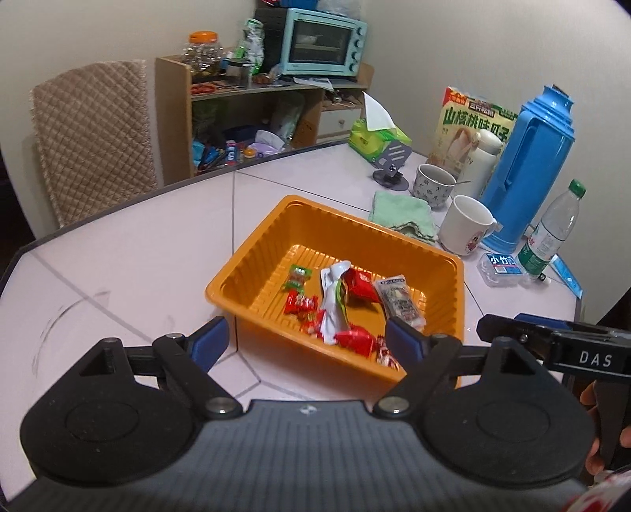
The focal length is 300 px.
**Distance of the surface at (232, 151) from the lens? I need it in inches. Reply in plain English.**
Roughly 44.1 inches from the viewpoint.

**How far off is the surface at (308, 271) from whoever took this picture? I need it in inches. Reply in plain English.**
That's 15.6 inches.

**Camera distance of the surface at (533, 83)? I need it in inches. Reply in plain English.**
Approximately 28.3 inches.

**So how far away from us is the surface at (269, 162) in this picture? I need it in inches. Reply in plain English.**
The camera is 24.8 inches from the surface at (269, 162).

**Please compare the surface at (500, 64) and the surface at (491, 223) and say which is nearer to the camera. Reply in plain English.**
The surface at (491, 223), it seems.

